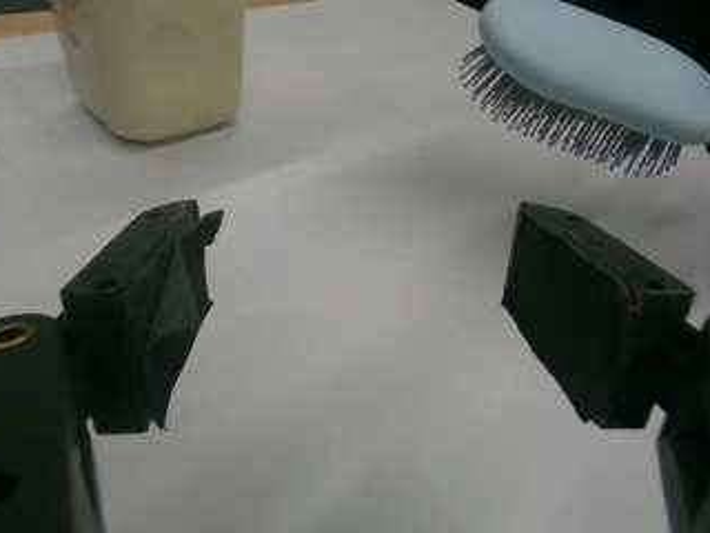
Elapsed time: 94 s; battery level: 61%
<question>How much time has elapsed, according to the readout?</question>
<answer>94 s</answer>
<question>the hairbrush at 615,76 further from lens than point 320,85
Format: JSON</question>
<answer>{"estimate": false}</answer>
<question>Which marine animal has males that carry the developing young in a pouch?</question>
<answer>The seahorse</answer>
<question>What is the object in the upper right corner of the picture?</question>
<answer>A hairbrush</answer>
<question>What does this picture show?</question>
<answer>A robot gripper's two dark jaws are open above a white surface, with a light blue brush and a cream-coloured container beyond them.</answer>
<question>Checking: how far is point 14,305 from my camera right now (inches)? Format: JSON</question>
<answer>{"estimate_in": 6.9}</answer>
<question>Depth estimate for the cup at 154,61, please. I need it in inches. Format: JSON</question>
<answer>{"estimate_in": 9.1}</answer>
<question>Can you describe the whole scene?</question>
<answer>Two dark gripper jaws, one with a torn, peeling pad, reach in from the left and right over a white surface. Behind them, a cream container with rounded corners stands at the upper left, and a light blue brush with dark bristles is at the upper right. The space between the jaws is empty.</answer>
